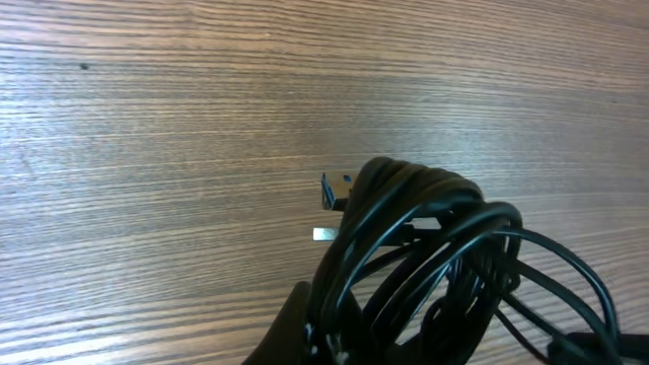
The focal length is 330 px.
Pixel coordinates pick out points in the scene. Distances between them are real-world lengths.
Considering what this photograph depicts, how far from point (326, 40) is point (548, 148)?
189 millimetres

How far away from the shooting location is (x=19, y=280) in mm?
148

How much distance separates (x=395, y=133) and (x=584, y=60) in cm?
17.5

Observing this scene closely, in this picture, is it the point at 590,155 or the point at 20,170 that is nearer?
the point at 20,170

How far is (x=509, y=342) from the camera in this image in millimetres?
258

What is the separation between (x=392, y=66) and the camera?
0.197 metres

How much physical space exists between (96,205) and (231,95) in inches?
3.27

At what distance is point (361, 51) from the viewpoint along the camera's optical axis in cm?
18.9

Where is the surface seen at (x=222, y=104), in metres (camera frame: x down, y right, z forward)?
(-0.040, -0.052, 0.168)

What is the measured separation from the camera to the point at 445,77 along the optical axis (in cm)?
21.0

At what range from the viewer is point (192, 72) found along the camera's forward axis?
16.2 centimetres

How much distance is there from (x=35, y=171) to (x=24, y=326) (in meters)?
0.072

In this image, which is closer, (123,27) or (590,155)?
(123,27)

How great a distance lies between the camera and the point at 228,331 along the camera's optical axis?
0.183 metres

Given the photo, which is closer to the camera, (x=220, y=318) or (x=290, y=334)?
(x=290, y=334)

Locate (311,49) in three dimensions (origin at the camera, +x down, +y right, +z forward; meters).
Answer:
(-0.074, -0.007, 0.180)

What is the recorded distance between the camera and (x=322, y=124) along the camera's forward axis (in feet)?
0.613
